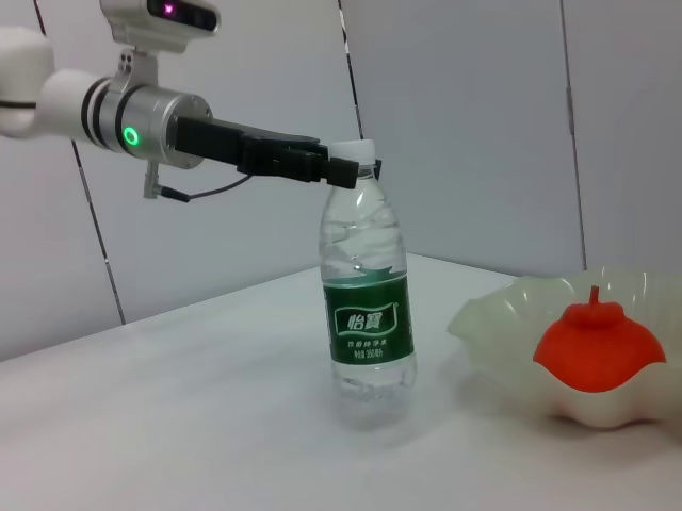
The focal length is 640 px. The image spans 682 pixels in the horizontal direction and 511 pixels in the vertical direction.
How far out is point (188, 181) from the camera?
36.64 inches

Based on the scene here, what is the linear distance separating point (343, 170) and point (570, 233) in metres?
0.35

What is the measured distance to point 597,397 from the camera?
383 mm

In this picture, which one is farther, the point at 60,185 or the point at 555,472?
the point at 60,185

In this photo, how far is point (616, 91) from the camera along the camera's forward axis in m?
0.60

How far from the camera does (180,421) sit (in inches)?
22.17

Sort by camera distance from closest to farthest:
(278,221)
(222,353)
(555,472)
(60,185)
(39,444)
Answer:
(555,472) < (39,444) < (222,353) < (60,185) < (278,221)

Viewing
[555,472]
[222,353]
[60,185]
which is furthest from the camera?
[60,185]

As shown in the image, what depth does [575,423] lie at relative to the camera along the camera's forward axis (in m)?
0.44

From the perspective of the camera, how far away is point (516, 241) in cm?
77.8

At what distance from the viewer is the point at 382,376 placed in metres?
0.46

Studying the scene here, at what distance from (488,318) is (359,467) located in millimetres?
174

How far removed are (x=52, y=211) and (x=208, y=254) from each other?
0.21 metres

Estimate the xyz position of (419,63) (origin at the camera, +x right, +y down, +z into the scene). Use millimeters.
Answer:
(94, -257, 857)

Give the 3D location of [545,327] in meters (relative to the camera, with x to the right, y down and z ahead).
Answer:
(0.167, 0.060, 0.549)

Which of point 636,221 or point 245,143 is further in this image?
point 636,221

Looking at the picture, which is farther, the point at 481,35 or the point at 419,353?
the point at 481,35

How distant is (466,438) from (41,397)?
0.46m

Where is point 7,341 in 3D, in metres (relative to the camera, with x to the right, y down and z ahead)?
(-0.447, 0.111, 0.857)

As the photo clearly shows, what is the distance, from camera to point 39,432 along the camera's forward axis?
1.944ft

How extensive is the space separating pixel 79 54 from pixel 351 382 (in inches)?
24.57

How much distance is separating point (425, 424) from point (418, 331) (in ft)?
0.65

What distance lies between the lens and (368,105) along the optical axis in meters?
1.00
